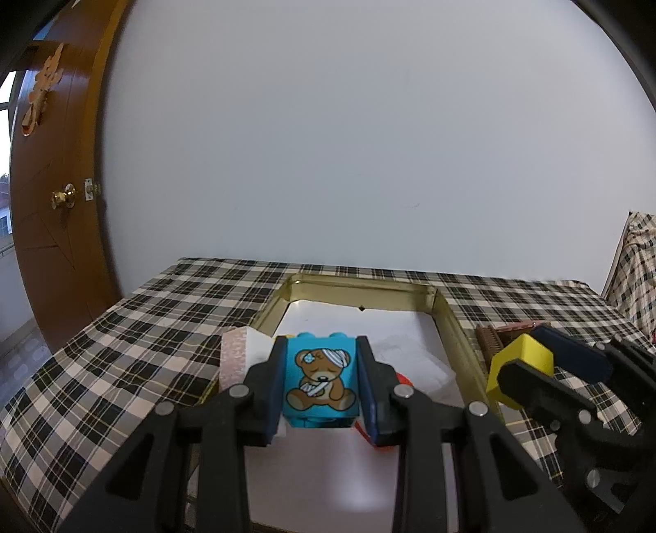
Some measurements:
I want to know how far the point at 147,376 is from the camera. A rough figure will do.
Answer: The point at 147,376 sits 0.19 metres from the camera.
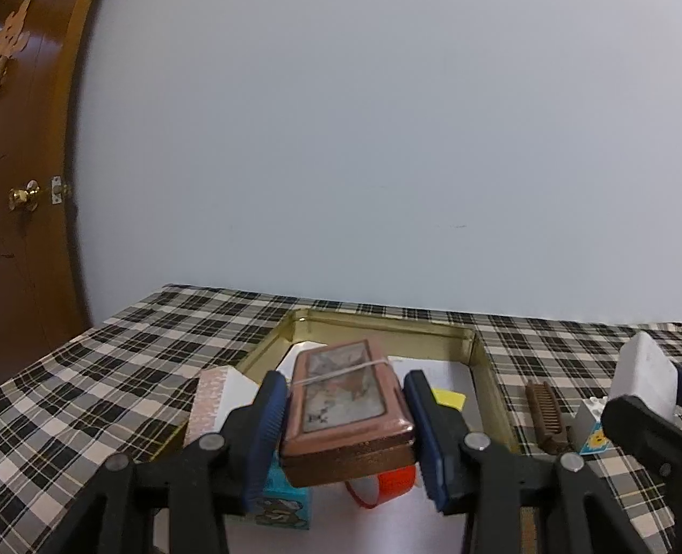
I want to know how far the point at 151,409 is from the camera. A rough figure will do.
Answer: The point at 151,409 sits 0.23 metres from the camera.
